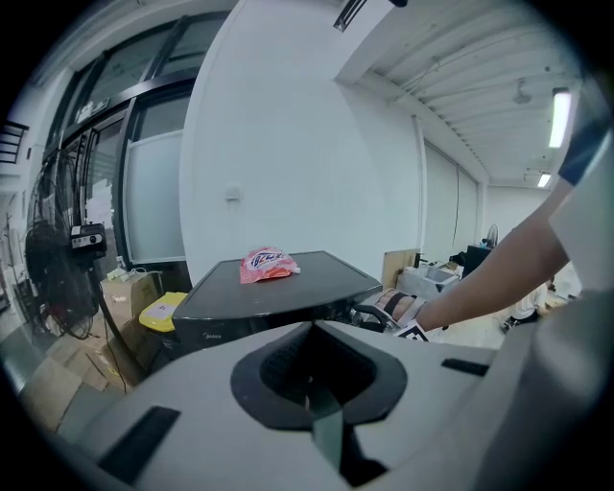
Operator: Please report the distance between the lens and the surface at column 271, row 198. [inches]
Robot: 37.3 inches
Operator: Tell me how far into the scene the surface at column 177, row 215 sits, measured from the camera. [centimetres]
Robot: 100.5 centimetres
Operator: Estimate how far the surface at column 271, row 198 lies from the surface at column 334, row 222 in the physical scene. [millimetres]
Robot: 506 millimetres
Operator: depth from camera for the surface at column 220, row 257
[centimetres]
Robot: 91.8 centimetres
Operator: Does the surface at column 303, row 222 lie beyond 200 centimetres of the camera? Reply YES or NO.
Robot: NO
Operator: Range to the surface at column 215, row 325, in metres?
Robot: 0.281 metres
